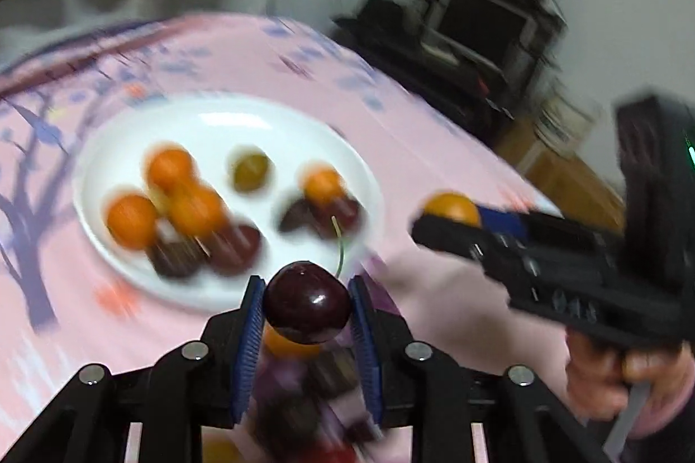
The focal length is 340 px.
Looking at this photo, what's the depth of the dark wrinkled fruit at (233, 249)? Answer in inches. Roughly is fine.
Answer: 8 in.
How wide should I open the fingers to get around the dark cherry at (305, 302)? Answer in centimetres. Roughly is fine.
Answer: 3 cm.
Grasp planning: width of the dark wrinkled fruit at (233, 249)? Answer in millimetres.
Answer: 36 mm.
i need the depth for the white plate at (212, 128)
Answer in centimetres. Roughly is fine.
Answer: 35 cm.
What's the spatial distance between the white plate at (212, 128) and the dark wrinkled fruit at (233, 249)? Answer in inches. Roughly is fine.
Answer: 7 in.
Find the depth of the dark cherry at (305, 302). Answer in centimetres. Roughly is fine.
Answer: 11 cm.
